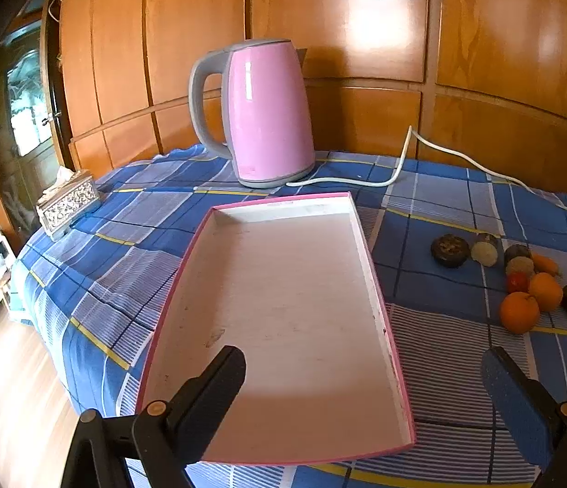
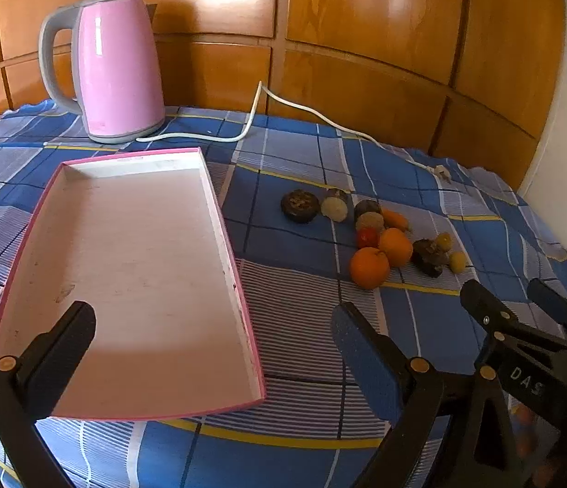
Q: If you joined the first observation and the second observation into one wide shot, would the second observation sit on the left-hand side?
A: no
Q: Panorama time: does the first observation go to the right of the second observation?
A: no
